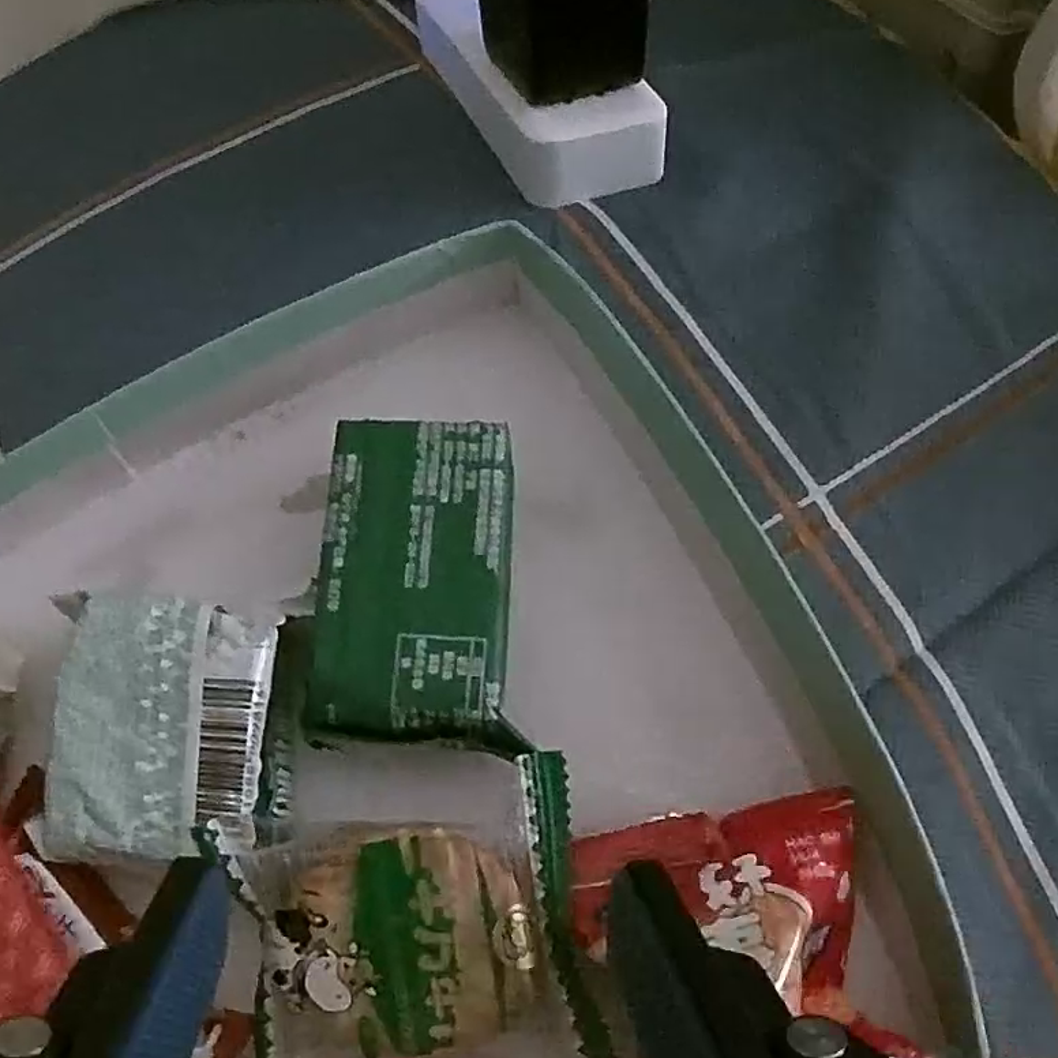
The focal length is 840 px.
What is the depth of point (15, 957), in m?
0.155
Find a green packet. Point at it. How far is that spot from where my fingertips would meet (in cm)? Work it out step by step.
Where the fingertips would meet: pixel (413, 882), depth ~ 12.9 cm
Green packet: pixel (419, 509), depth ~ 18.0 cm
Forward = object depth - fingertip depth = 18.0 - 12.9 = 5.1 cm
Right of the fingertips ~ 0.2 cm
Down from the fingertips ~ -6.7 cm
Total distance = sqrt(forward**2 + right**2 + down**2) = sqrt(5.1**2 + 0.2**2 + (-6.7)**2) = 8.4 cm
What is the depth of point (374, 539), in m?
0.180
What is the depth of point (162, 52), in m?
0.299
